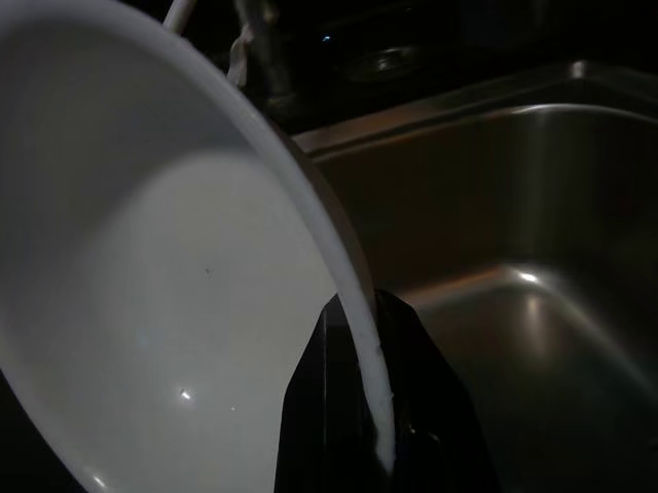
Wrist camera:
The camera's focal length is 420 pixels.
In camera coordinates, the surface at (377, 151) has a depth of 33.7 centimeters.
The surface at (319, 227) and the surface at (223, 169) are 6.3 centimeters apart.
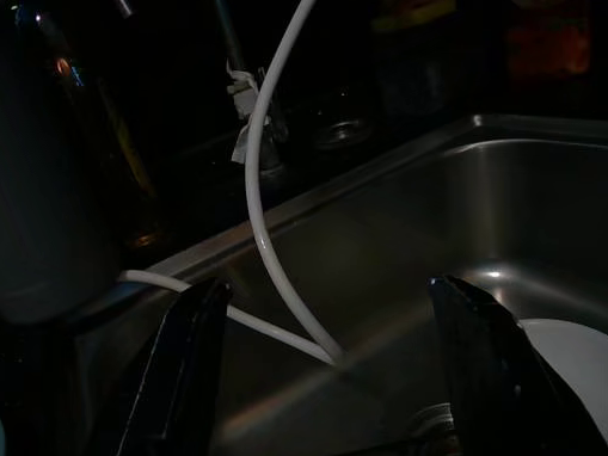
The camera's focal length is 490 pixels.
In camera coordinates, the surface at (65, 146) has a depth of 36.5 centimeters.
The surface at (387, 239) and the surface at (11, 109) are 36.1 centimeters apart.
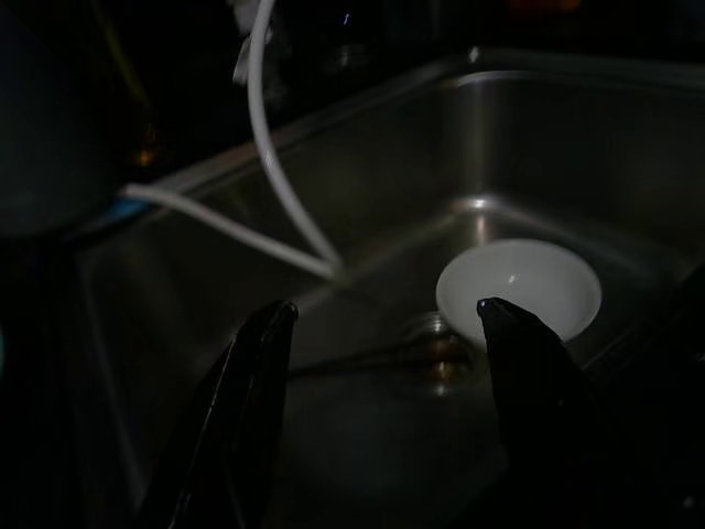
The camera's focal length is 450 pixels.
In camera coordinates, the surface at (570, 255) has a depth of 46.2 centimeters.
The surface at (583, 319) and the surface at (570, 255) are 7.8 centimeters apart.
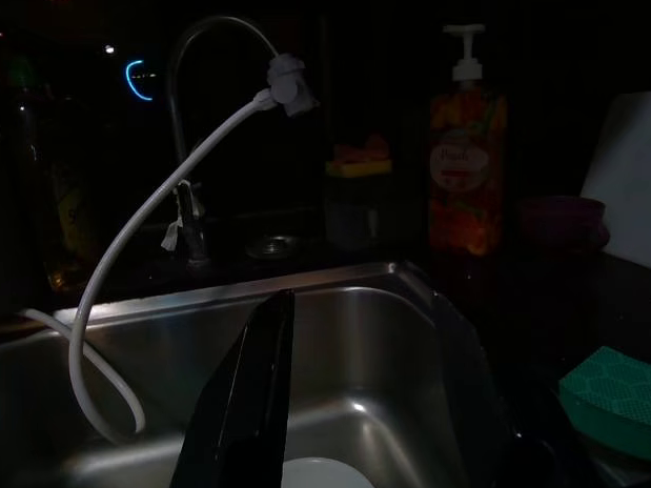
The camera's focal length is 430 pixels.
In camera coordinates, the surface at (641, 153) has a depth of 48.0 centimeters.
The surface at (610, 214) and the surface at (466, 75) are 23.9 centimeters apart.
